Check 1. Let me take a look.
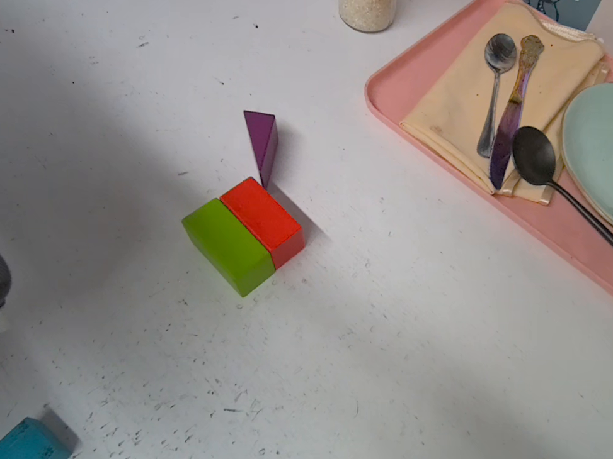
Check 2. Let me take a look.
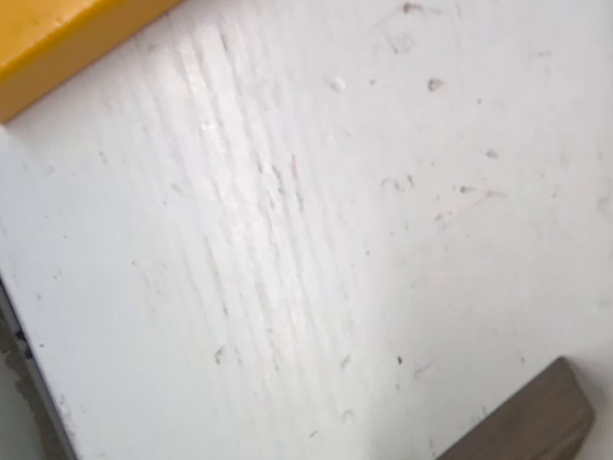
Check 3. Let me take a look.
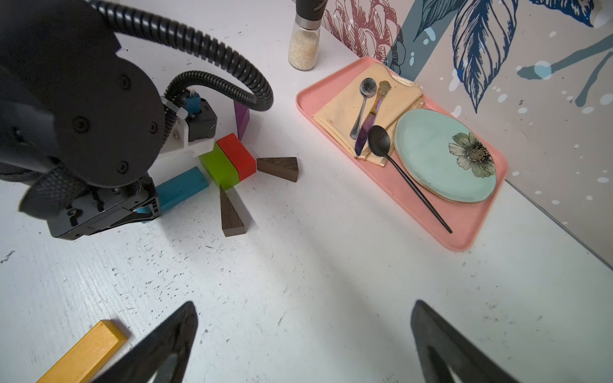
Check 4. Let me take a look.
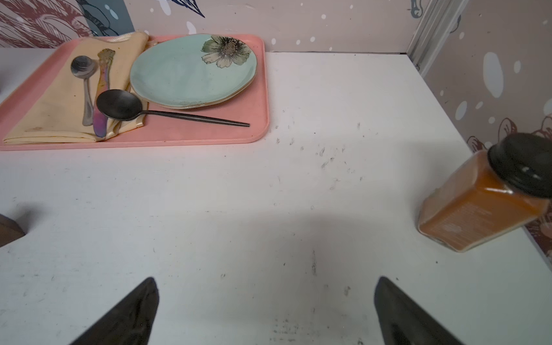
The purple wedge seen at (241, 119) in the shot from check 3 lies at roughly 343 mm from the camera.
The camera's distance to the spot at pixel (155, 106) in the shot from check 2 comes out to 127 mm.
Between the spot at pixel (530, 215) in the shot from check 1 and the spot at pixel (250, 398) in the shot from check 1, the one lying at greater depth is the spot at pixel (530, 215) in the shot from check 1.
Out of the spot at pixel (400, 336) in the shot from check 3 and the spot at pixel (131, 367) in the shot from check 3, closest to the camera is the spot at pixel (131, 367) in the shot from check 3.
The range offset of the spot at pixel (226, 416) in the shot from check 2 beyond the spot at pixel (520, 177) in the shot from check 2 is 22 mm.
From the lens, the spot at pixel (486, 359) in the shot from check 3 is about 64 mm away.
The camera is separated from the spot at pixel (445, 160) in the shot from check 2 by 113 mm.
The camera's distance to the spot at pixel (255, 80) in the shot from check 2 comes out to 121 mm.
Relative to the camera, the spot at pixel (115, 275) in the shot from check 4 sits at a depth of 194 mm.
